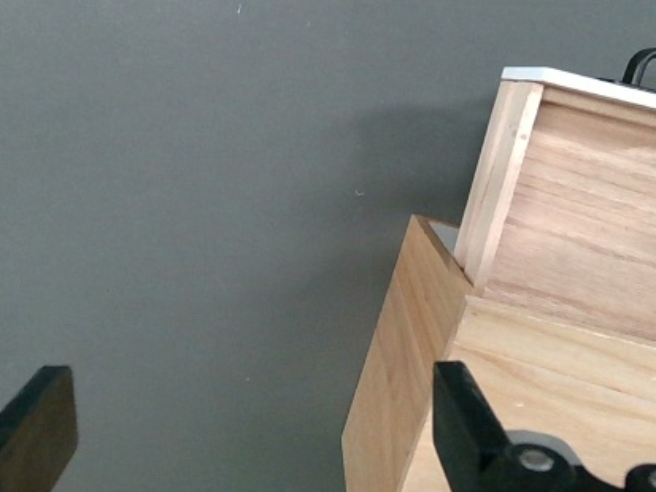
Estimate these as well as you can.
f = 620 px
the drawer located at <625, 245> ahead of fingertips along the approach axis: 296mm.
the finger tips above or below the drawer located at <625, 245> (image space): Below.
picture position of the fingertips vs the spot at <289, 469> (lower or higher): Higher.
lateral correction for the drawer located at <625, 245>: Right: 258mm.
